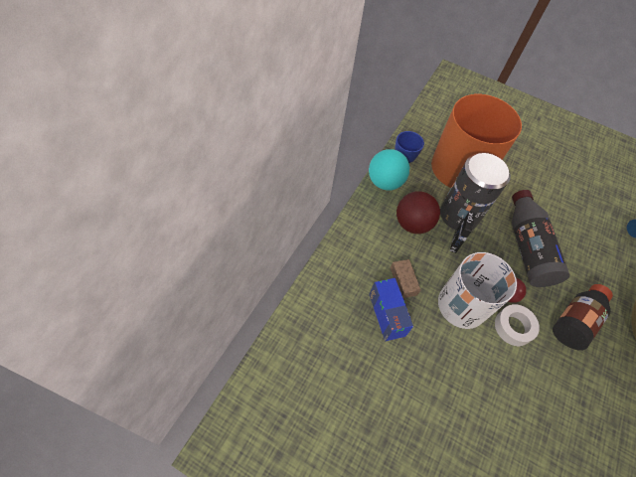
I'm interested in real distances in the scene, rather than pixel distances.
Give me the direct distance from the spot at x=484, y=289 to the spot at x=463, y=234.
Approximately 87 mm
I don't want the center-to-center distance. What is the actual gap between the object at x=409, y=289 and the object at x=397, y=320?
Approximately 13 mm
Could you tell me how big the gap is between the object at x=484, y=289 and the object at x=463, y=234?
Approximately 49 mm
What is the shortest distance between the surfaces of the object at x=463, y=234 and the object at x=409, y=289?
Approximately 77 mm
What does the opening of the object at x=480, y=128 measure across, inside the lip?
Approximately 104 mm
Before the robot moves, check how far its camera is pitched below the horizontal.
Approximately 59 deg
